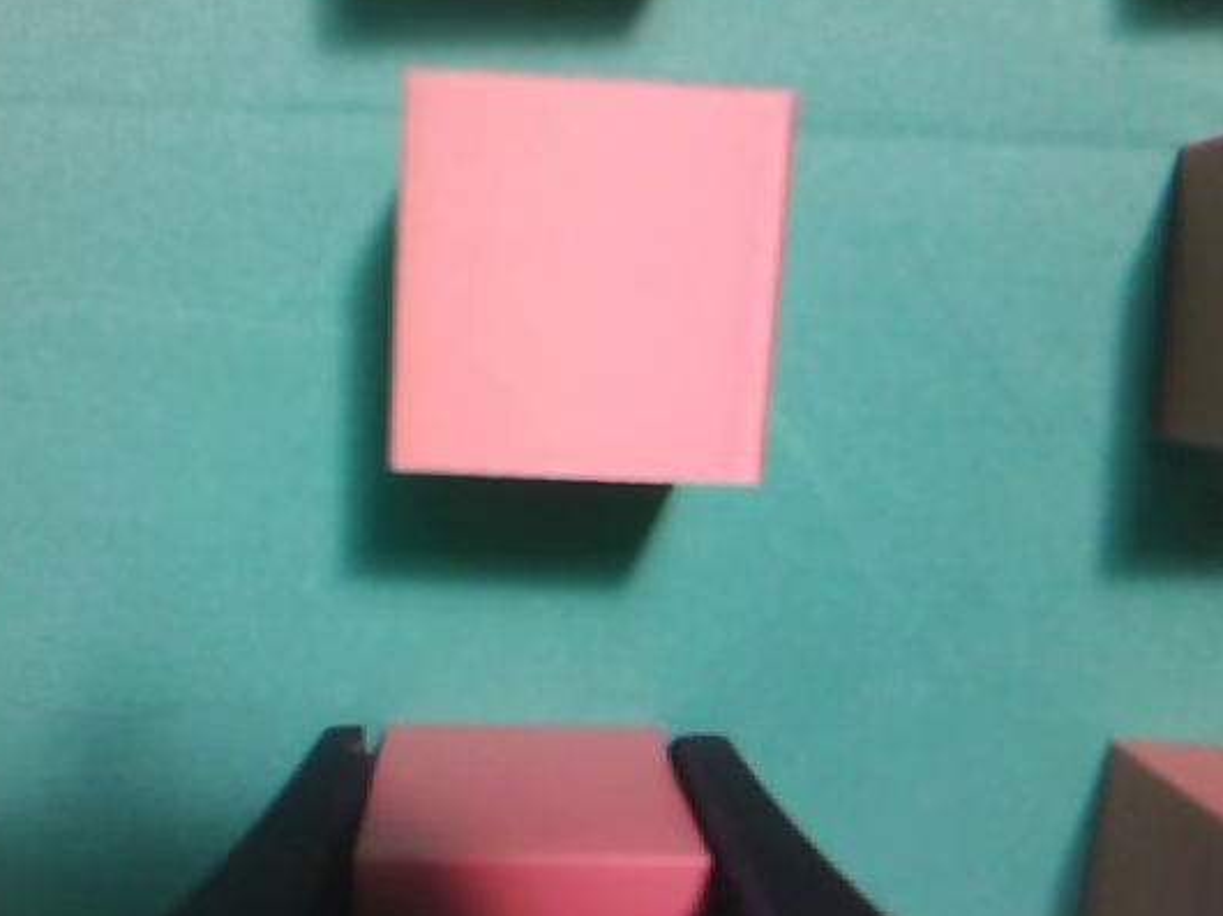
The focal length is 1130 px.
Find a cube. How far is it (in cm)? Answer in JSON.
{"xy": [1212, 347], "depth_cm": 11.0}
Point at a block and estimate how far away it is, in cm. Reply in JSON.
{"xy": [594, 222], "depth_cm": 8.7}
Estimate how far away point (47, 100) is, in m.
0.113
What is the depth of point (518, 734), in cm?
12.1
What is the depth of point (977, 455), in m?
0.120
